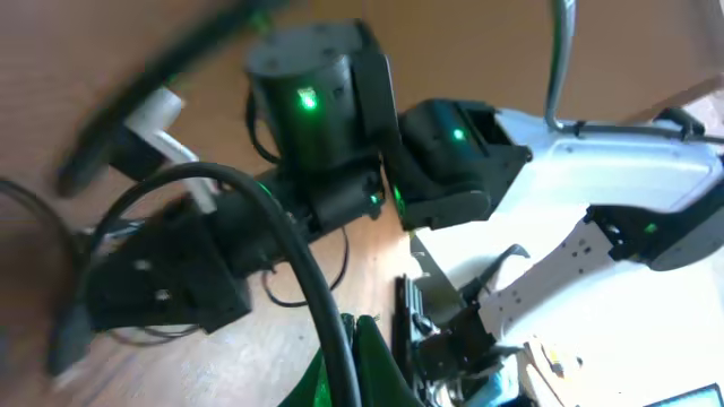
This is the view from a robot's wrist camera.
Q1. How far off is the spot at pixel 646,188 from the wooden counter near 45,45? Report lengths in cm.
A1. 48.6

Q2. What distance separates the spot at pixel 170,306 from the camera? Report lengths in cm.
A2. 19.6

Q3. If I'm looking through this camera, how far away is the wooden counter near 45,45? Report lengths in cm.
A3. 29.7

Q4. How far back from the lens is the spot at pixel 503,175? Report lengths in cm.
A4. 22.4

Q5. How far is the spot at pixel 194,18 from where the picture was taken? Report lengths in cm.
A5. 53.5

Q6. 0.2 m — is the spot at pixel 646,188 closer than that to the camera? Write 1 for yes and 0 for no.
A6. 0

